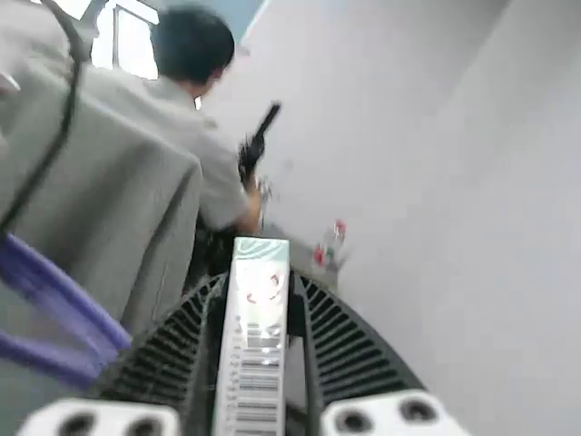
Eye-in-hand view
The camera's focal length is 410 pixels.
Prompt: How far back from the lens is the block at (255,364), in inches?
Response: The block at (255,364) sits about 4.8 inches away.

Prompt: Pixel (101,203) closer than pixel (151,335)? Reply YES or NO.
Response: NO

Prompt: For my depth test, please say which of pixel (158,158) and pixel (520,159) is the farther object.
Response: Pixel (520,159) is further away.

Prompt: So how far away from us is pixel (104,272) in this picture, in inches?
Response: Roughly 22.4 inches from the viewpoint.

